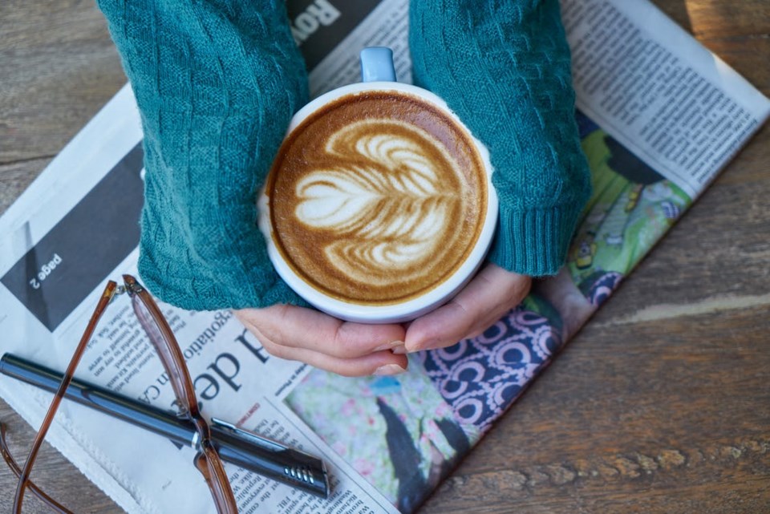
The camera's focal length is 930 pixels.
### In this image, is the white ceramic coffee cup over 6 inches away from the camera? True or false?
true

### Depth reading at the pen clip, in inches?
16.2

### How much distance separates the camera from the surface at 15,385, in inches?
16.6

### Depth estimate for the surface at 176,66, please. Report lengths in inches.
14.5

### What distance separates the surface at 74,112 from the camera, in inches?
17.3

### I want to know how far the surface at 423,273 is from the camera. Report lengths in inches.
14.3

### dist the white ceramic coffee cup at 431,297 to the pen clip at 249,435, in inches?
4.5

